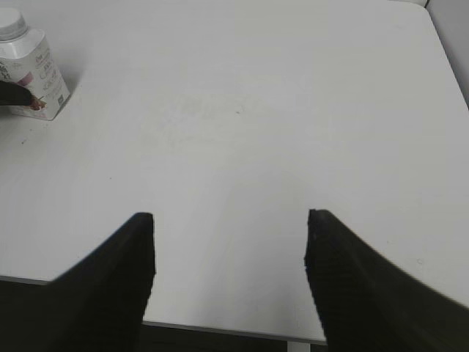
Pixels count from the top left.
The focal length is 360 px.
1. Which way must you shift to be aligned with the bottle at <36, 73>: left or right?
Left
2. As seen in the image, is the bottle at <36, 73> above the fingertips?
Yes
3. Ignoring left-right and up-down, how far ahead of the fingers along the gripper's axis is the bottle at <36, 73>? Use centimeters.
~31.3 centimetres
